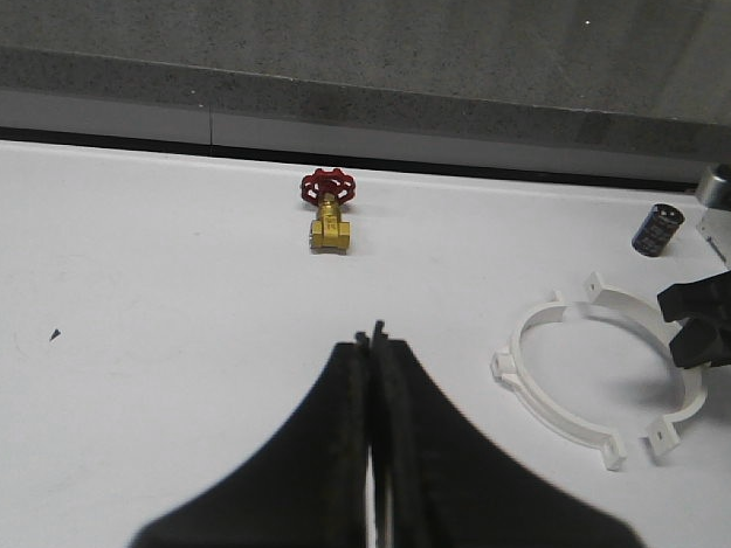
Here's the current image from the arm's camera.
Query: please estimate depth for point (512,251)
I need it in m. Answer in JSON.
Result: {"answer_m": 0.552}
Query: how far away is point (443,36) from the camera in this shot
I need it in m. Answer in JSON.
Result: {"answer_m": 0.578}
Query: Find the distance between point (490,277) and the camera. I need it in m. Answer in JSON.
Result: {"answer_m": 0.523}
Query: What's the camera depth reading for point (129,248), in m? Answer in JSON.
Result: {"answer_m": 0.477}
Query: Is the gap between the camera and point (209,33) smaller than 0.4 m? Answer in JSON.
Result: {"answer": false}
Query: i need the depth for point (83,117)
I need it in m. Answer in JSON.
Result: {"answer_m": 0.546}
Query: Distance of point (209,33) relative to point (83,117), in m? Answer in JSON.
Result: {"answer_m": 0.145}
